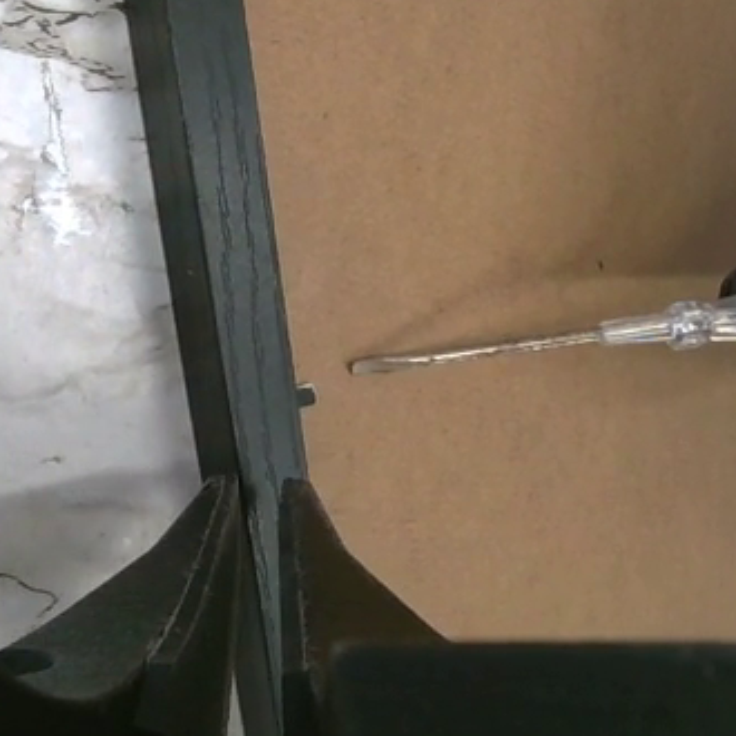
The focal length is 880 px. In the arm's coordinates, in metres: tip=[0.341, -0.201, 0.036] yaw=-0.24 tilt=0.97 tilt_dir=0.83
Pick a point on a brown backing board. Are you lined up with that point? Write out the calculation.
Brown backing board: pixel (563, 74)
Where the gripper would land if it went straight down: (241, 493)
Offset right in the image ≈ 0.090 m
Offset up in the image ≈ 0.088 m
Image right, in the arm's axes = (cos(yaw), sin(yaw)) = (cos(-0.24), sin(-0.24)) = (0.971, -0.238)
Image up, in the arm's axes = (-sin(yaw), cos(yaw)) = (0.238, 0.971)
Move = offset right × image right + offset up × image up = 0.090 × (0.971, -0.238) + 0.088 × (0.238, 0.971) = (0.108, 0.064) m
Goal = tip + move = (0.341, -0.201) + (0.108, 0.064) = (0.449, -0.137) m
Length of the move = √(0.108² + 0.064²) = 0.126 m
Lined up (within 0.02 m)? 0.126 ≥ 0.02, so no
